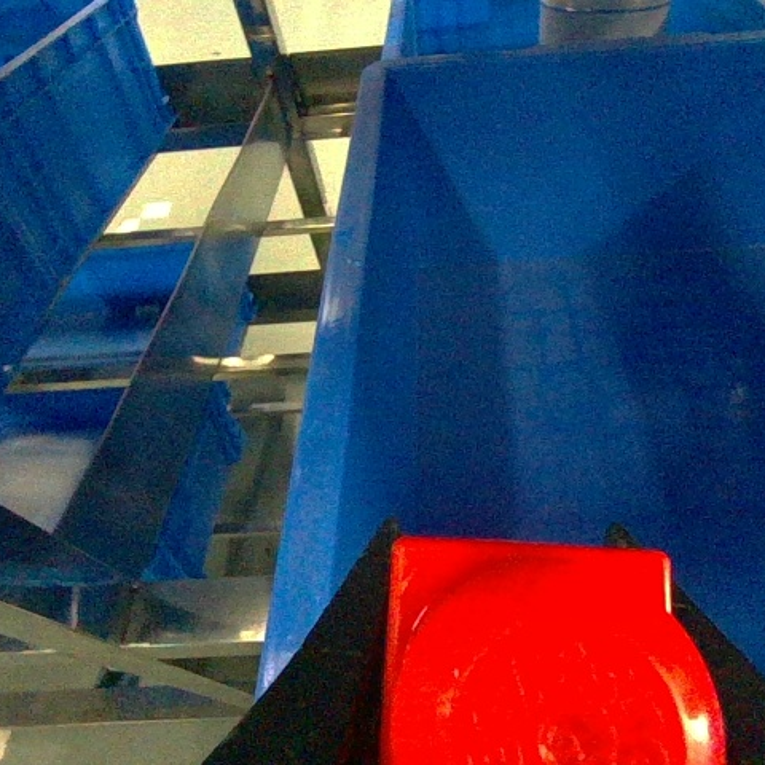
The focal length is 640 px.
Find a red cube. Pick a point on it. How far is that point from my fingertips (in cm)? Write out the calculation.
Where the fingertips would meet: pixel (500, 540), depth: about 10.1 cm
Red cube: pixel (542, 660), depth: about 6.3 cm
Ahead = object depth - fingertip depth = 6.3 - 10.1 = -3.8 cm
Right of the fingertips: about 0.1 cm
Down from the fingertips: about 0.3 cm
Straight-line distance = sqrt(ahead^2 + right^2 + down^2) = sqrt((-3.8)^2 + 0.1^2 + 0.3^2) = 3.8 cm
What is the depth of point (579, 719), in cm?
6.0
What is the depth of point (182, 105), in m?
0.865
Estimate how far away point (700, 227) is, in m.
0.534
